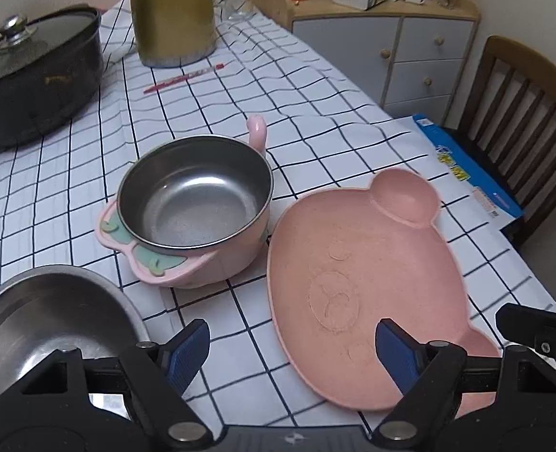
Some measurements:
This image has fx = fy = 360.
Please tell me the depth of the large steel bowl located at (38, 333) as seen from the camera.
approximately 24.4 centimetres

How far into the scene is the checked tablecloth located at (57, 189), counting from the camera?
approximately 36.9 centimetres

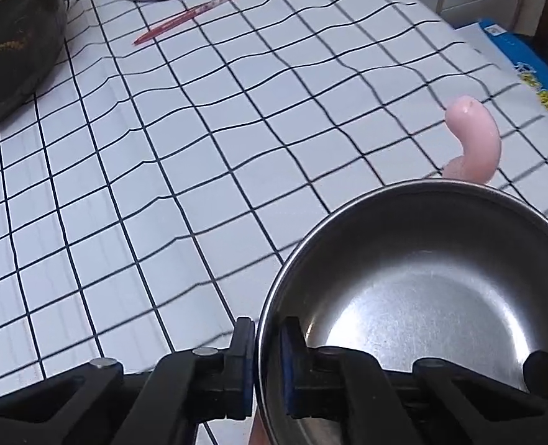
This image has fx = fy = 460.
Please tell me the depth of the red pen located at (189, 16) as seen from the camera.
approximately 45.7 centimetres

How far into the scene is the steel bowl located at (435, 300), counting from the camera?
approximately 17.2 centimetres

